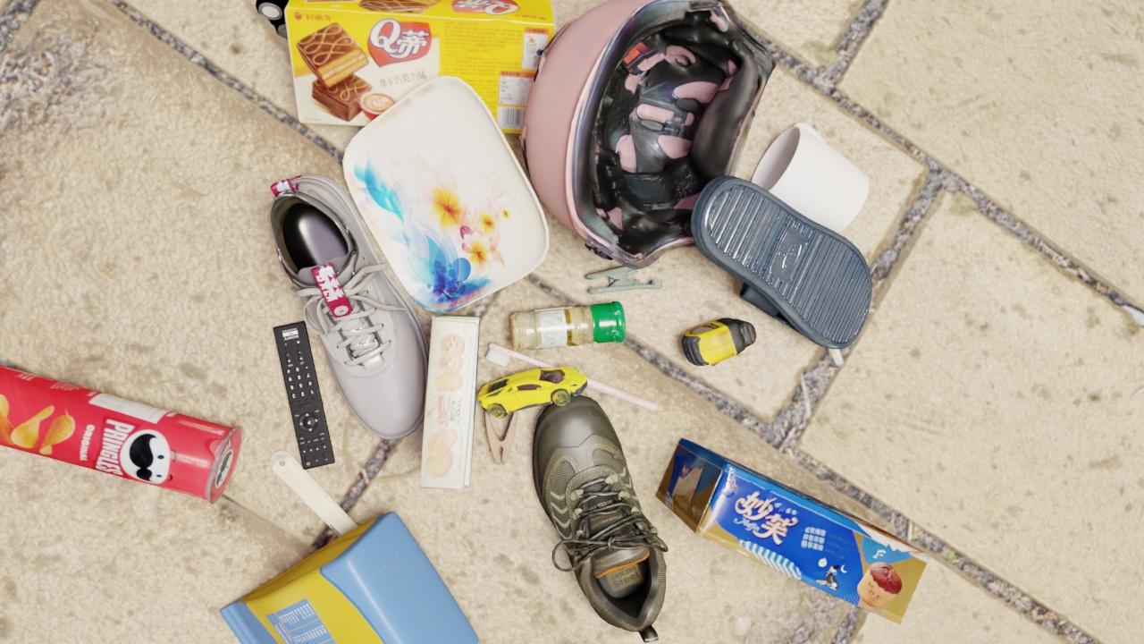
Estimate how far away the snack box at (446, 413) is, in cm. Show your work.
Edge pixels: (457, 315), (444, 488)
True size across the line of sight: about 15.5 cm
Apparent size = sqrt((457 - 444)^2 + (488 - 315)^2) = 173 px
Focal length: about 820 px
Depth = focal length * true size / apparent size = 820 * 15.5 / 173 = 73.5 cm
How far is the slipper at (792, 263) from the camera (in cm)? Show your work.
Edge pixels: (694, 207), (867, 314)
True size across the line of sight: about 19.7 cm
Apparent size = sqrt((867 - 694)^2 + (314 - 207)^2) = 203 px
Depth = focal length * true size / apparent size = 820 * 19.7 / 203 = 79.6 cm
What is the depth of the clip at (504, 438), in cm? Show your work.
Edge pixels: (516, 412), (496, 464)
True size across the line of sight: about 5.4 cm
Apparent size = sqrt((516 - 496)^2 + (464 - 412)^2) = 56 px
Depth = focal length * true size / apparent size = 820 * 5.4 / 56 = 79.1 cm
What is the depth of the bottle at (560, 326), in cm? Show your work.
Edge pixels: (510, 332), (625, 321)
True size across the line of sight: about 11.3 cm
Apparent size = sqrt((625 - 510)^2 + (332 - 321)^2) = 116 px
Depth = focal length * true size / apparent size = 820 * 11.3 / 116 = 79.9 cm
